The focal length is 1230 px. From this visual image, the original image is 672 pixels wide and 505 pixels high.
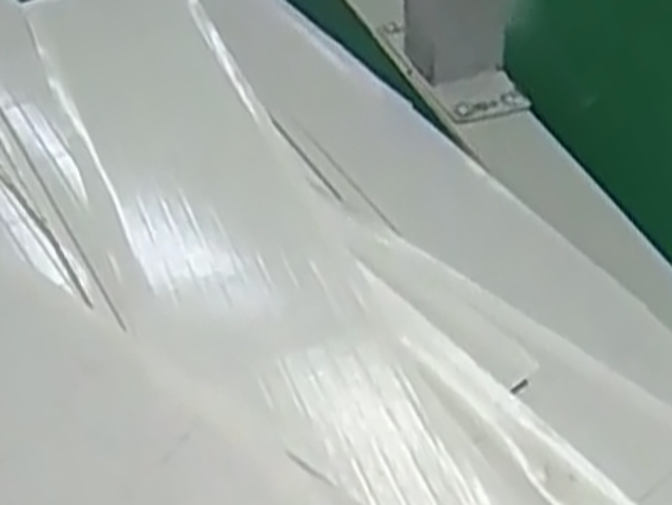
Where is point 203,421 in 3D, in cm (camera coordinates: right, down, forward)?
(-4.3, 5.5, 39.8)

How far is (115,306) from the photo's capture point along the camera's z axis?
44.2cm

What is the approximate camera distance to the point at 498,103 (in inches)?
22.81

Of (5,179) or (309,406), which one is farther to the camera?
(5,179)

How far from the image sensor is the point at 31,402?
16.61 inches

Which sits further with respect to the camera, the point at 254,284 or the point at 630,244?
the point at 630,244

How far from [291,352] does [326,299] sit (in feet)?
0.076

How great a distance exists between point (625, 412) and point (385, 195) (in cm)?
25.7

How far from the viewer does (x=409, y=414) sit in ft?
1.249

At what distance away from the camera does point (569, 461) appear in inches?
14.71

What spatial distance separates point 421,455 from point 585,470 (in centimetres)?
5.0

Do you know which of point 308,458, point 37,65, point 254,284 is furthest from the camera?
point 37,65

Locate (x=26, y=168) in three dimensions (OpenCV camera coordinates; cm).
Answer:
(-13.0, -3.5, 51.1)

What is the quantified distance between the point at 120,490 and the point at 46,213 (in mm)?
146

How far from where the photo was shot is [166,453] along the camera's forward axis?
391 millimetres

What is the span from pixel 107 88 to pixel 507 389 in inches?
10.06

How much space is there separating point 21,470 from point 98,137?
18.0cm

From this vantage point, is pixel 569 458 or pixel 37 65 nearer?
pixel 569 458

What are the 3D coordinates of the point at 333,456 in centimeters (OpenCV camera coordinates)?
(-0.1, 6.2, 37.1)

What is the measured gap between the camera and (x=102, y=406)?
41.6 centimetres

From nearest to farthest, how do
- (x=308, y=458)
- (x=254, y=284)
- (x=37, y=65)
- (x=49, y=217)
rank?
1. (x=308, y=458)
2. (x=254, y=284)
3. (x=49, y=217)
4. (x=37, y=65)

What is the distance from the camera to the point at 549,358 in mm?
407

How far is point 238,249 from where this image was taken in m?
0.462
